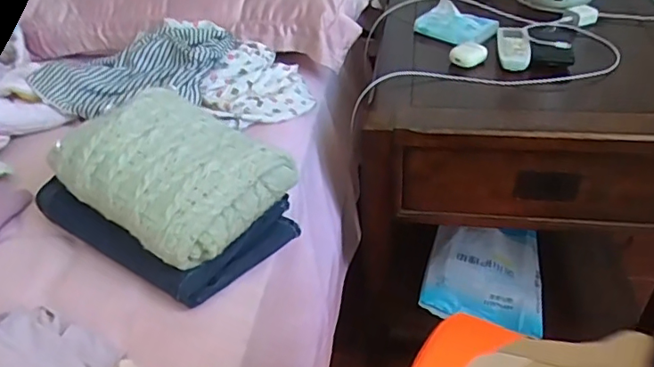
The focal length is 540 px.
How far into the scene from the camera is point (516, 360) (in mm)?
360

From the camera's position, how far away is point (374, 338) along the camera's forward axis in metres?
1.107

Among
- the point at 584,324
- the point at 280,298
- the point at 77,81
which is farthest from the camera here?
the point at 584,324

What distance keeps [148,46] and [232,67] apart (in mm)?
141

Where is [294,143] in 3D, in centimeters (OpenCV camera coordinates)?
(-5.1, -6.3, 85.2)

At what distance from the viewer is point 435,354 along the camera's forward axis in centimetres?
91.1

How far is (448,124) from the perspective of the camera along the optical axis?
78.2 cm

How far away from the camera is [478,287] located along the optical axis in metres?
1.107

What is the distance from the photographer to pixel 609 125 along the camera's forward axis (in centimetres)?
73.3

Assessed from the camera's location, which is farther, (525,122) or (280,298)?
(525,122)

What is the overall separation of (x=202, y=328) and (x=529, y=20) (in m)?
0.806

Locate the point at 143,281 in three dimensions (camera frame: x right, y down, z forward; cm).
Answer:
(-20.2, 10.9, 59.5)

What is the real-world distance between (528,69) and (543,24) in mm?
187

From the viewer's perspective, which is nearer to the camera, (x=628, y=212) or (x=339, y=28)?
(x=628, y=212)

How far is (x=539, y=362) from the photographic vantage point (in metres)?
0.344

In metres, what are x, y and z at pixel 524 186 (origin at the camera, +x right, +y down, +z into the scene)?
(0.292, 0.005, 0.798)

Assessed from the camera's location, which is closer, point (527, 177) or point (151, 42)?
point (527, 177)

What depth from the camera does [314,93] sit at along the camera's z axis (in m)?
0.927

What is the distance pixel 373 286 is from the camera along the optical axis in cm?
108.3

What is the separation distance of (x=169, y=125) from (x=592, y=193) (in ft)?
1.944

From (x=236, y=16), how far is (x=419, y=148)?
0.426m

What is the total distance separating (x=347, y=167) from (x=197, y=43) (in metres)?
0.344

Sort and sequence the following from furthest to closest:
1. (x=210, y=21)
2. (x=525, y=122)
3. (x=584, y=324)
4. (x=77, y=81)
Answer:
(x=584, y=324)
(x=210, y=21)
(x=77, y=81)
(x=525, y=122)
